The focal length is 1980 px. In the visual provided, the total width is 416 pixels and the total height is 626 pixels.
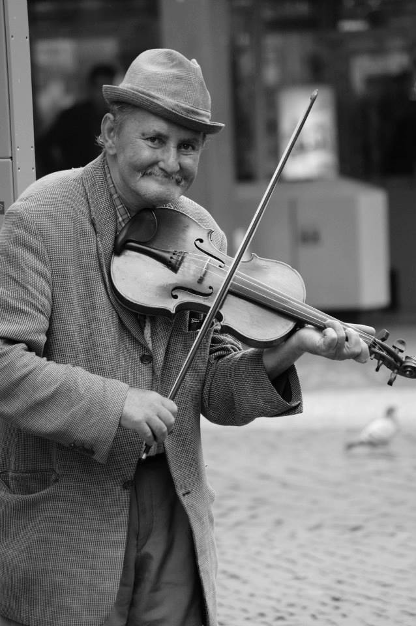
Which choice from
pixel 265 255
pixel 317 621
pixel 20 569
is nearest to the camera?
pixel 20 569

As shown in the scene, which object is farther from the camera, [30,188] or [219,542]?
[219,542]

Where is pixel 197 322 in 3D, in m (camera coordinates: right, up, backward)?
(-0.02, -0.02, -4.73)

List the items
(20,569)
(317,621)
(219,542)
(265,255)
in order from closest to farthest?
(20,569), (317,621), (219,542), (265,255)

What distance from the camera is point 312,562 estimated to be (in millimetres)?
8788

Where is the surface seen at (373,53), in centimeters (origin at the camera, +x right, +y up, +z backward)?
(187, 294, -2243)

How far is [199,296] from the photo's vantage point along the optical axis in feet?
14.8

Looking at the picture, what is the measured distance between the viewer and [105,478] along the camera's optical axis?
4533 millimetres

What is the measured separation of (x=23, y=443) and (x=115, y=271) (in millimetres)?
451

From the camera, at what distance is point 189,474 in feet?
15.4

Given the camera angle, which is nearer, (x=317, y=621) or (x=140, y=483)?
(x=140, y=483)

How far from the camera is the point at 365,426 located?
13463mm

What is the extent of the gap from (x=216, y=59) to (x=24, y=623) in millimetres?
13705

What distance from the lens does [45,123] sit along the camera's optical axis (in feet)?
65.7

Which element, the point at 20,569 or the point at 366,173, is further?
the point at 366,173

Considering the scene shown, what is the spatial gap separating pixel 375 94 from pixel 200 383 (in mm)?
18210

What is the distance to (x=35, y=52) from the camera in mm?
20275

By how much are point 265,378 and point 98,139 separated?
736 mm

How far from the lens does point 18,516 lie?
4.56 m

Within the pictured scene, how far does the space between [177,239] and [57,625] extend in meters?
0.93

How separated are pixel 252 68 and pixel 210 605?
52.5 ft

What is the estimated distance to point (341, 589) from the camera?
8.15m

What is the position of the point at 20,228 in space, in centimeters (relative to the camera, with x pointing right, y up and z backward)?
(-42, 19, -441)
